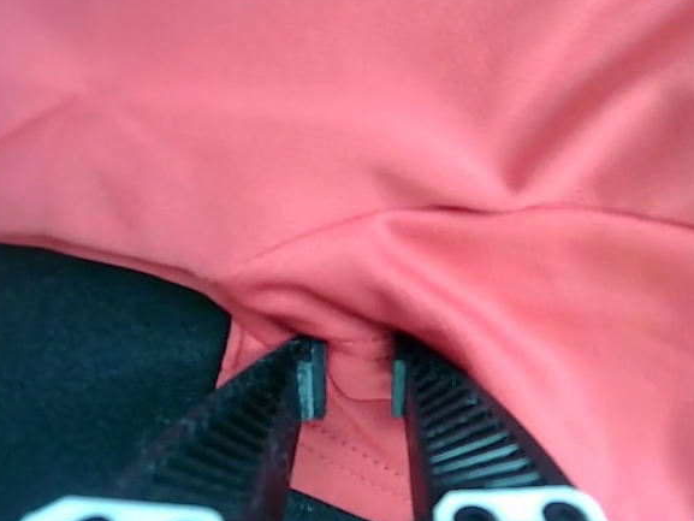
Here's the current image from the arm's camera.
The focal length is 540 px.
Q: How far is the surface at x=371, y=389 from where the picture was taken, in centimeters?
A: 13.1 cm
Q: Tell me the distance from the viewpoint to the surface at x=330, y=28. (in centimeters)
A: 11.4 cm
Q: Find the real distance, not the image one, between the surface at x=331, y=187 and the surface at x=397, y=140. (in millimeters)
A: 18 mm
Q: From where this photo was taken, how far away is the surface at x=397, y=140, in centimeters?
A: 11.8 cm
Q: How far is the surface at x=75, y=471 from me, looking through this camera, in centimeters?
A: 14.4 cm
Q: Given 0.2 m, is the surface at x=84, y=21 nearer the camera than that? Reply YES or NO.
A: YES
